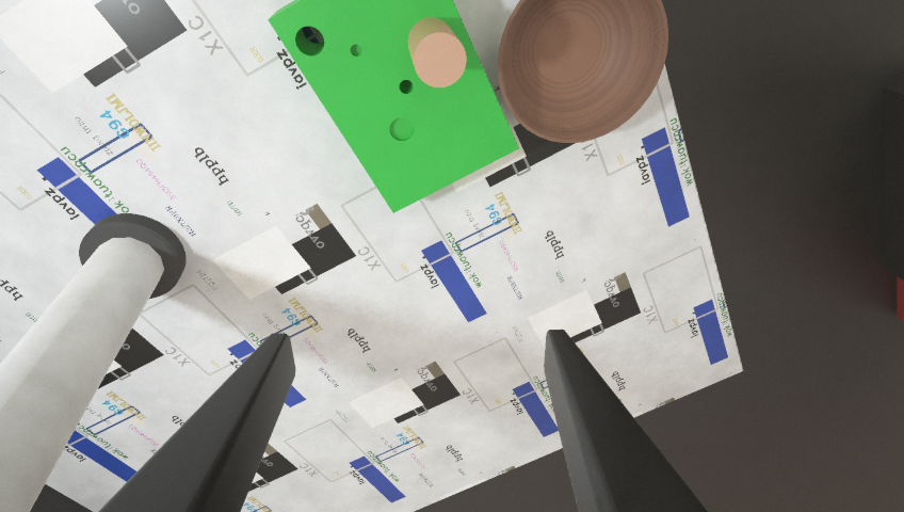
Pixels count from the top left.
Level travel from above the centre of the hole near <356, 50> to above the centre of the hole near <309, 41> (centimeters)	3.5
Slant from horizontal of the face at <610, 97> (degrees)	54
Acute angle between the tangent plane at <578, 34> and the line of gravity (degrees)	90
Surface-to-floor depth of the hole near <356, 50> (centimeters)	0.6
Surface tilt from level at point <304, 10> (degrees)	0
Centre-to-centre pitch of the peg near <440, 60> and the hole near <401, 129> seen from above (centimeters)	7.3
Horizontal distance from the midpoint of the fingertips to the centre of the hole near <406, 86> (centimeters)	2.4
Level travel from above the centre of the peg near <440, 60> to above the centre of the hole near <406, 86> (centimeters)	3.9
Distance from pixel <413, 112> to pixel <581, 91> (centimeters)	16.5
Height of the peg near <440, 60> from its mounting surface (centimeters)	6.4
